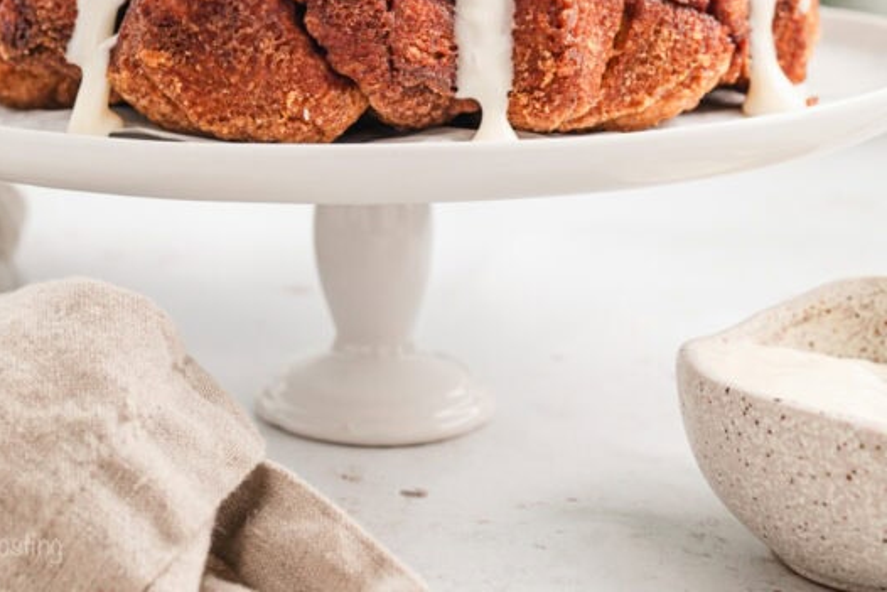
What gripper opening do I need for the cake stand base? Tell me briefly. The real width of the cake stand base is roughly 60 mm.
